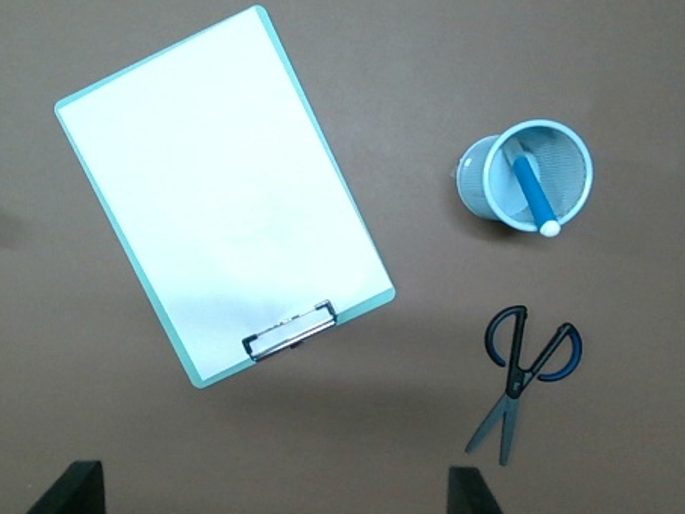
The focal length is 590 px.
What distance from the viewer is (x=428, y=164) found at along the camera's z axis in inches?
22.39

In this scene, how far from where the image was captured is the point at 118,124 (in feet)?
1.809

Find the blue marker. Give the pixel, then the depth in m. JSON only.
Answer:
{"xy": [533, 189], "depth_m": 0.495}

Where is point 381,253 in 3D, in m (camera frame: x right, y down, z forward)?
(0.038, -0.004, 0.574)

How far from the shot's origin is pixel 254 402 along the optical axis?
58.0 centimetres

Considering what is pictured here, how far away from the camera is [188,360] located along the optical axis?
0.572 m

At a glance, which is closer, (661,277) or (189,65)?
(189,65)

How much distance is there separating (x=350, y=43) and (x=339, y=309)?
0.835 ft

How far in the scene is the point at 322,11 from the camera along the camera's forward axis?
0.553 m

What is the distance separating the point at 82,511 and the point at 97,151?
18.97 inches

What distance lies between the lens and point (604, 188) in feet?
1.896

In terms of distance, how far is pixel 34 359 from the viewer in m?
0.567

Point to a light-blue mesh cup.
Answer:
(483, 177)

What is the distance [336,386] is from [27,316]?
313 mm

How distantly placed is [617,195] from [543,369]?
0.607ft

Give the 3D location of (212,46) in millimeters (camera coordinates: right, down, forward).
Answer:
(-123, -199, 549)

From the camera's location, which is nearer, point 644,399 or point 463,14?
point 463,14

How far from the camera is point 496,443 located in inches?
23.35
